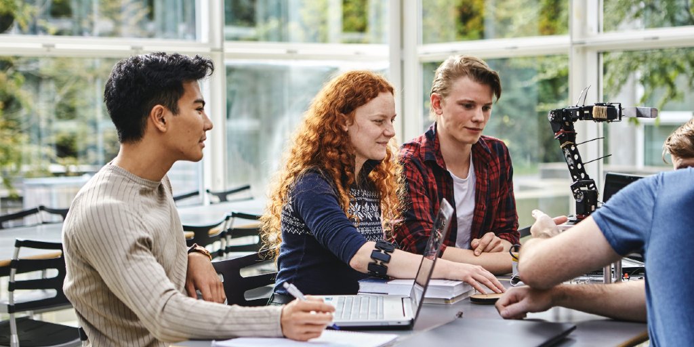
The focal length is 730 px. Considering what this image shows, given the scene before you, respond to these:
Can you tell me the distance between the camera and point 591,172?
5.39m

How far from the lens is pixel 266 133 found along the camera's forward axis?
633 centimetres

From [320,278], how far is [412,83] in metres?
4.43

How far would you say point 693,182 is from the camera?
1365 millimetres

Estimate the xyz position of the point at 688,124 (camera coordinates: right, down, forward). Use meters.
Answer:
(1.15, -0.17, 2.47)

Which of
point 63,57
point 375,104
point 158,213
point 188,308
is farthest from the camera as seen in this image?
point 63,57

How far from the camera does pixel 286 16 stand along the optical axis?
20.6 ft

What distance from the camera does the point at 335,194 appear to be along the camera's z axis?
7.16 feet

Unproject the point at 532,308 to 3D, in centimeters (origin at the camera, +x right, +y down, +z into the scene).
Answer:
(44, 32, 174)

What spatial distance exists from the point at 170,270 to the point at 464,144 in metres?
1.37

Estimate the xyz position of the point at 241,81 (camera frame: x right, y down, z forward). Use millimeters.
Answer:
(-888, -774, 6176)

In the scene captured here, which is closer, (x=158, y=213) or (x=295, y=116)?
(x=158, y=213)

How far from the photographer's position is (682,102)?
5094 mm

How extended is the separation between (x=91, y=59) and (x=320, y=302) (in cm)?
475

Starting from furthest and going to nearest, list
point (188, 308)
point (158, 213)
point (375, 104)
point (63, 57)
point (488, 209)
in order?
1. point (63, 57)
2. point (488, 209)
3. point (375, 104)
4. point (158, 213)
5. point (188, 308)

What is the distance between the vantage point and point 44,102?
18.6 feet

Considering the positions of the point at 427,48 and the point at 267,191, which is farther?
the point at 427,48

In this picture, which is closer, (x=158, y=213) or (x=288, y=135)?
(x=158, y=213)

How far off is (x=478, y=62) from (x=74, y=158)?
13.1 ft

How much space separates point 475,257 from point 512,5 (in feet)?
12.5

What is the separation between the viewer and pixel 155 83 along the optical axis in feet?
5.77

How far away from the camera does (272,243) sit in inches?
98.4

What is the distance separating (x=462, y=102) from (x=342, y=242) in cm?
95
